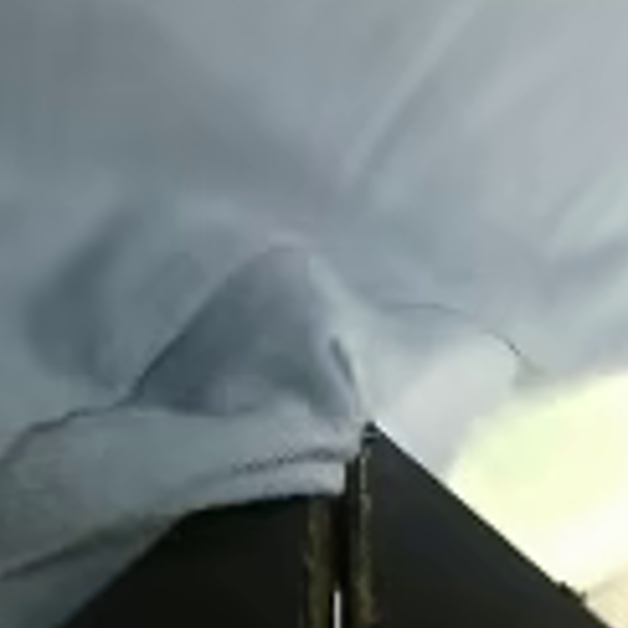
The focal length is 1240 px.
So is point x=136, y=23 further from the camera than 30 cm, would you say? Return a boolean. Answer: false
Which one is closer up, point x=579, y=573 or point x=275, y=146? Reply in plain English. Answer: Of point x=579, y=573 and point x=275, y=146, nearest the camera position is point x=275, y=146.
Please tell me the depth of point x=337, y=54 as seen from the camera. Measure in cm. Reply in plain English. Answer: Point x=337, y=54 is at a depth of 21.9 cm.
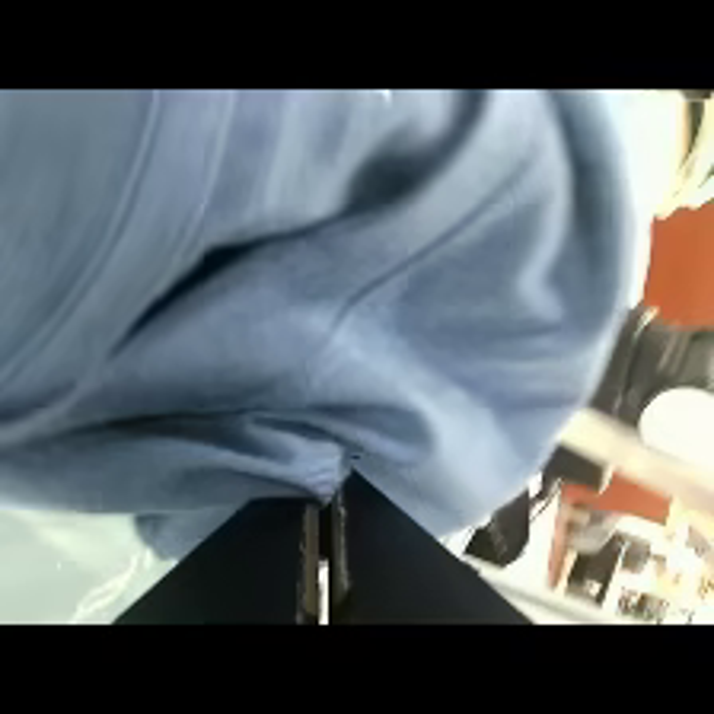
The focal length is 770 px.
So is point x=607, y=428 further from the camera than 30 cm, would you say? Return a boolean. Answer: true
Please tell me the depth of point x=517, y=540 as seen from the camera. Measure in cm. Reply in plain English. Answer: Point x=517, y=540 is at a depth of 57.2 cm.
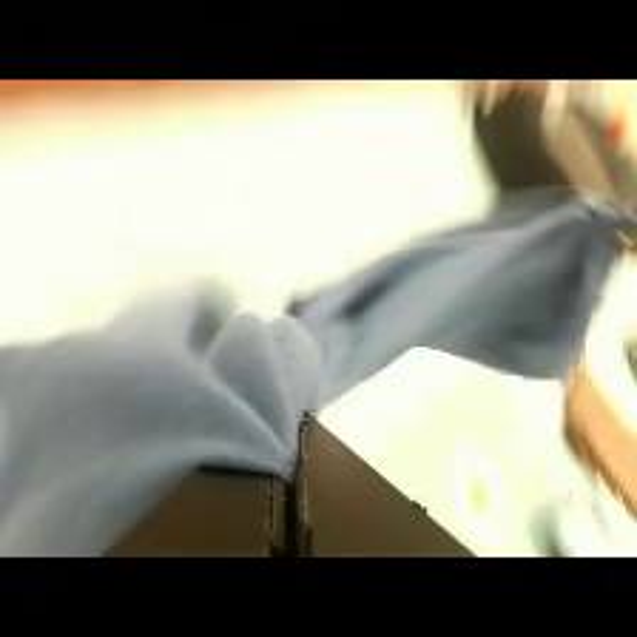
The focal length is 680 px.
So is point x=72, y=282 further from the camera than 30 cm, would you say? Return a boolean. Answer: true
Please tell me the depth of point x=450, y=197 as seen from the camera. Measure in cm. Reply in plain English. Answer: Point x=450, y=197 is at a depth of 103.2 cm.
